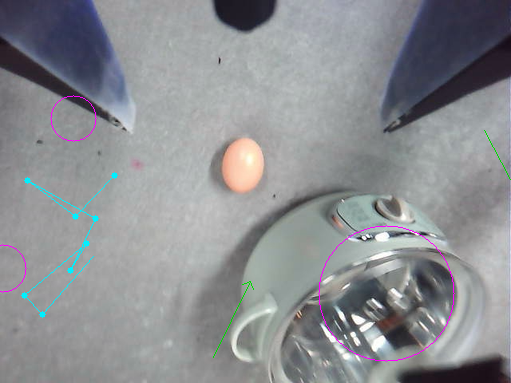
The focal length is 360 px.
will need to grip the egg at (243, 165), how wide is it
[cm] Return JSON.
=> {"value_cm": 4.4}
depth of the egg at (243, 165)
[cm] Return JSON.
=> {"value_cm": 36.0}
